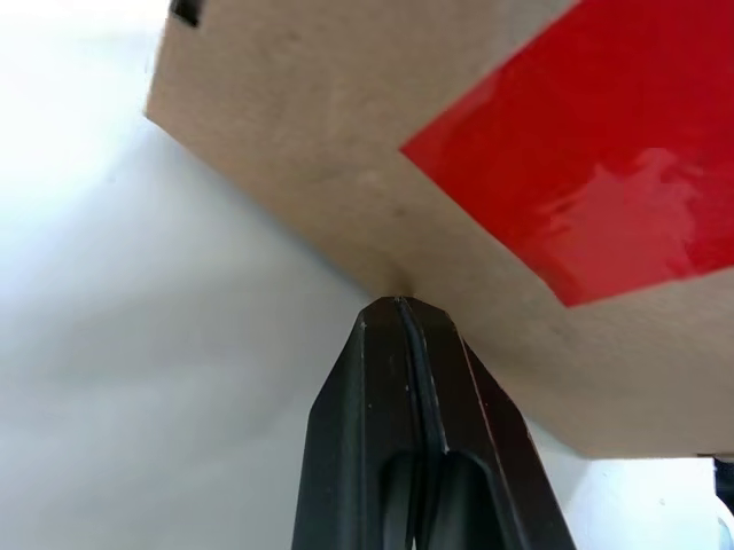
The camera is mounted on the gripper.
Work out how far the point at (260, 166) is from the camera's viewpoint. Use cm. 7.9
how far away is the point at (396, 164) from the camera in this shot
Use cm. 6.7
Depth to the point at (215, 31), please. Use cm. 6.1
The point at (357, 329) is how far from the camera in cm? 7.2
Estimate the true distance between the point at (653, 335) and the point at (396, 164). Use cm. 5.2
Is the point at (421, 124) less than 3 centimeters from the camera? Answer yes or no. no
